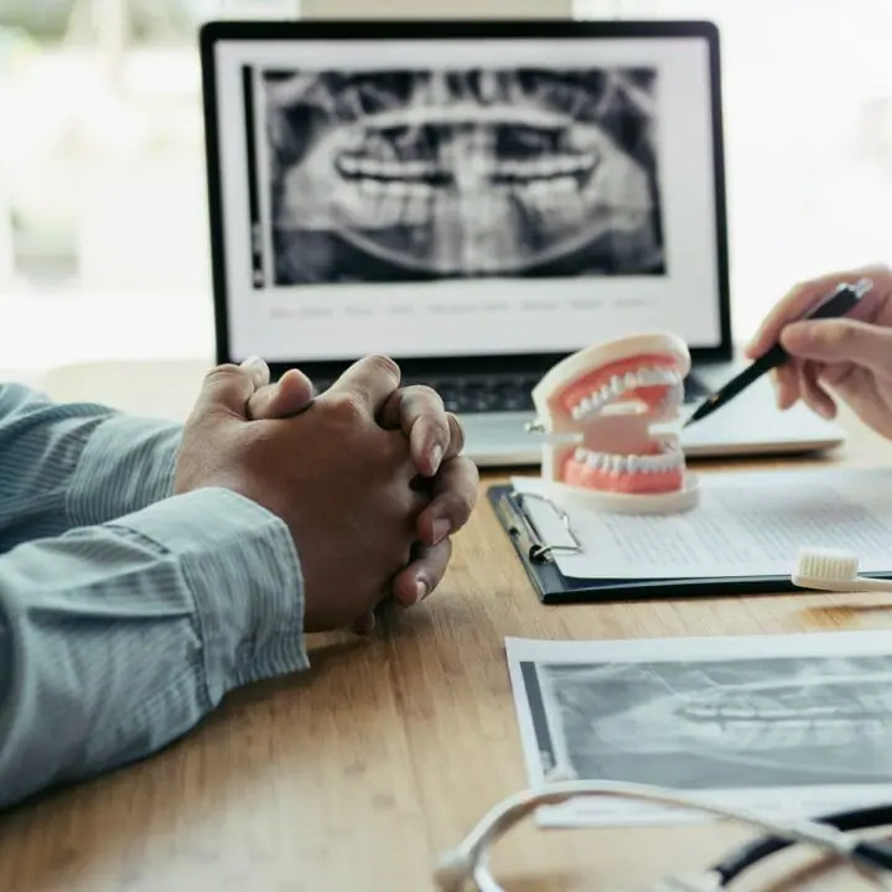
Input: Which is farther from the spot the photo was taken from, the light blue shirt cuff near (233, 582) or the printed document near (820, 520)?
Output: The printed document.
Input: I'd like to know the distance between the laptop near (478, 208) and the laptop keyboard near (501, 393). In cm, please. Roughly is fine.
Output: 13cm.
